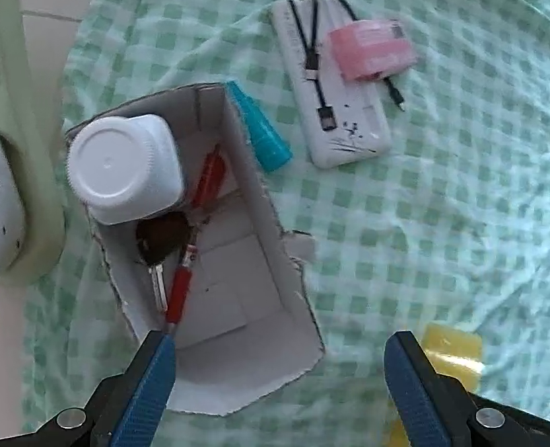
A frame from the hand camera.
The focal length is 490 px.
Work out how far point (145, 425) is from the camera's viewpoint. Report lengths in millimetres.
79 mm
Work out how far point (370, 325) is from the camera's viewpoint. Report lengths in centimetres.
34.7 cm
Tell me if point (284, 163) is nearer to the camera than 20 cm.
no
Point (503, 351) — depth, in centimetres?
38.5 cm
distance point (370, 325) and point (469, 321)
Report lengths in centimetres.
11.3 cm
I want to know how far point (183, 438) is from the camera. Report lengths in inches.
12.0 in
